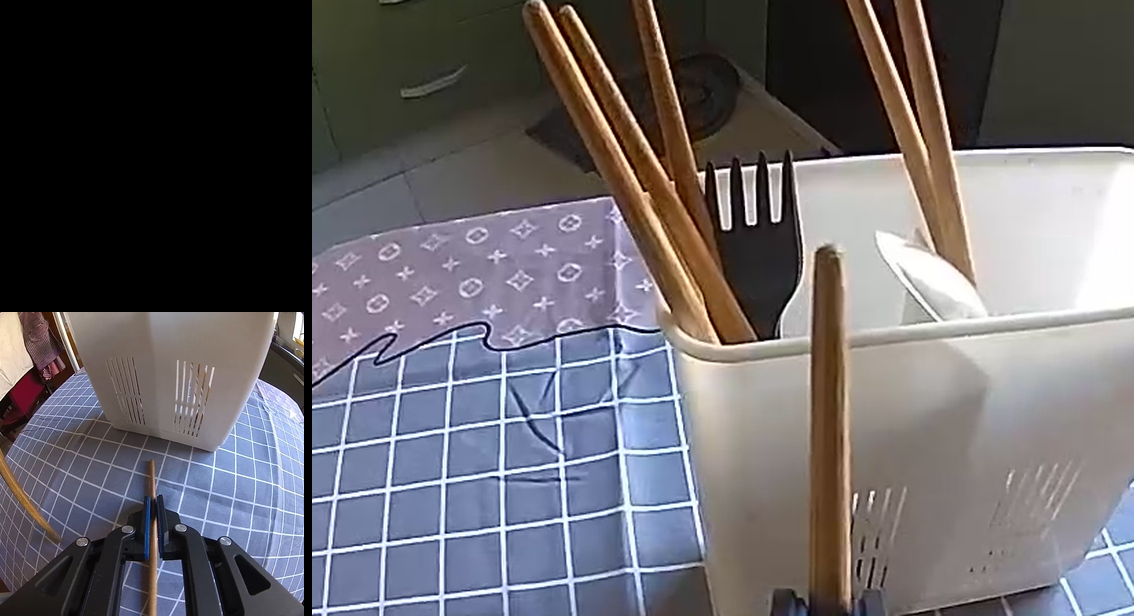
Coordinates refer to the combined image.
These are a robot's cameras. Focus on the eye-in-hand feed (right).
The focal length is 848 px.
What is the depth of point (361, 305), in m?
0.394
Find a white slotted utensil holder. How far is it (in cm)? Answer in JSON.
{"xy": [942, 393], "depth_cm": 19.2}
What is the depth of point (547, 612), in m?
0.296
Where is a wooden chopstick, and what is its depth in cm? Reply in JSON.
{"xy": [828, 474], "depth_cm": 11.6}
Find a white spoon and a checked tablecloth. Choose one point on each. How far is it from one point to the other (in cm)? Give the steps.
White spoon: at (935, 297), depth: about 18.5 cm
Checked tablecloth: at (419, 557), depth: about 30.6 cm
Gap across the image: about 20.3 cm
Depth gap = 30.6 - 18.5 = 12.1 cm
Straight-line distance = sqrt(gap across the image^2 + depth gap^2) = sqrt(20.3^2 + 12.1^2) = 23.6 cm
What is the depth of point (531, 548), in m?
0.313
